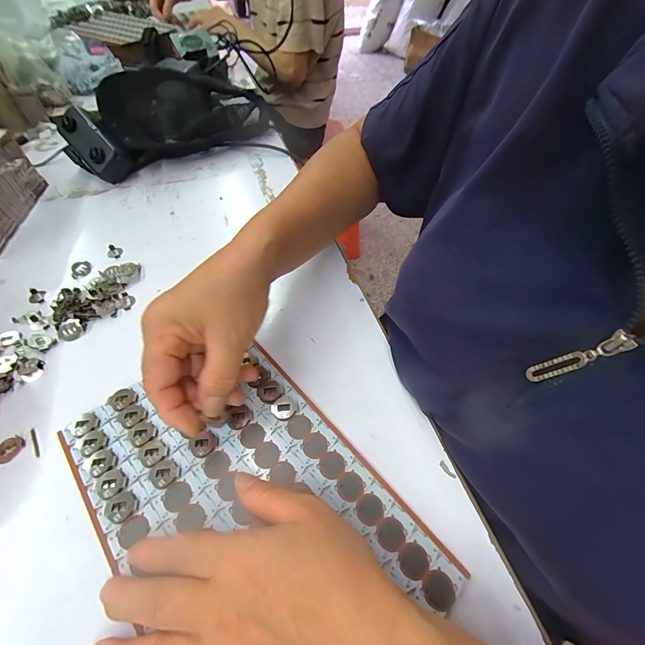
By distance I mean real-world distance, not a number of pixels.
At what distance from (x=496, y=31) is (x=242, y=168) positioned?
0.358 meters

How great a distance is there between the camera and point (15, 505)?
0.221 m

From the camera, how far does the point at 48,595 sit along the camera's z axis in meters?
0.195

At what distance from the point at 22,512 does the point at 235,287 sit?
0.210 metres

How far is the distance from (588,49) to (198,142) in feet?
1.522

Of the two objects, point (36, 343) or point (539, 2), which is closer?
point (539, 2)

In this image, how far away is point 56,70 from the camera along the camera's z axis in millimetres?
605

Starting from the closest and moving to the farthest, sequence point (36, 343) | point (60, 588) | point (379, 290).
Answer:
1. point (60, 588)
2. point (36, 343)
3. point (379, 290)

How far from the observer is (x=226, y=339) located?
0.665 feet

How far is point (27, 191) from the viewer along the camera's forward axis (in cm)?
41.3

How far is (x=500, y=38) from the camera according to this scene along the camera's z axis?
0.192 meters

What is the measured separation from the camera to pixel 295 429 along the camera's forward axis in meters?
0.245

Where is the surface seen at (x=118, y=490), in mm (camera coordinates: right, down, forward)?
(-138, 113, 220)

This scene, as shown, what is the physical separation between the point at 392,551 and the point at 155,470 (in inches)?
6.51

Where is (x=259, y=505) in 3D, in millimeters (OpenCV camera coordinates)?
(-38, 111, 199)

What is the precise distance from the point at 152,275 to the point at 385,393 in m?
0.268

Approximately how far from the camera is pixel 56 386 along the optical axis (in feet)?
0.888

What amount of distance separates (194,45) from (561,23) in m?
0.714

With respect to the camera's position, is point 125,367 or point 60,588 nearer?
point 60,588

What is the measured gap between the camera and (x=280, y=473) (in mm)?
228

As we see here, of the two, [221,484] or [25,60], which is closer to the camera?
[221,484]

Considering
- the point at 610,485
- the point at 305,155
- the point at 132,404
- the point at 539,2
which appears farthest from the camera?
the point at 305,155

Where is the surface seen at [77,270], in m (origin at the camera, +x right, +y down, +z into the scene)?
(-0.259, -0.055, 0.344)
